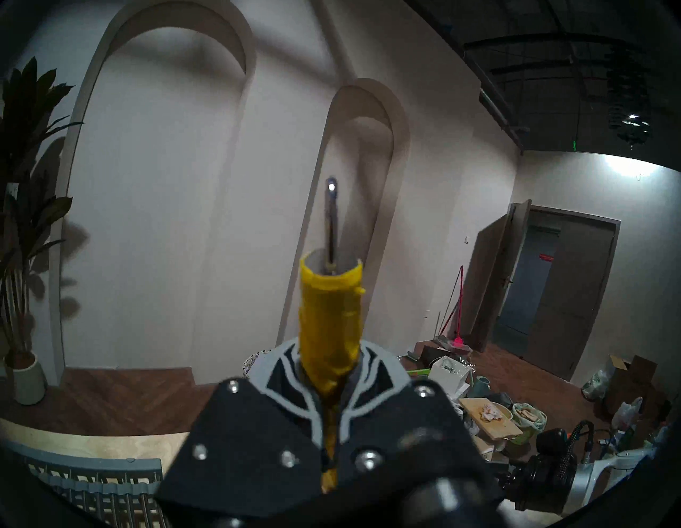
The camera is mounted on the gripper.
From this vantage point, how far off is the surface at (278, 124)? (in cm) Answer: 140.5 centimeters from the camera.
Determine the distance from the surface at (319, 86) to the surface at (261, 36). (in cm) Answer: Around 43.1 centimeters, point to point.
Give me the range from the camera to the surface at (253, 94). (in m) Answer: Roughly 1.288 meters from the viewpoint.
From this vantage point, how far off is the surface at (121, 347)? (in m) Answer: Depth: 1.352 meters.
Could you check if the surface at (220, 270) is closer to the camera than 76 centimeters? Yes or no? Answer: no
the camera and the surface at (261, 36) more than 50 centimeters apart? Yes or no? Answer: yes
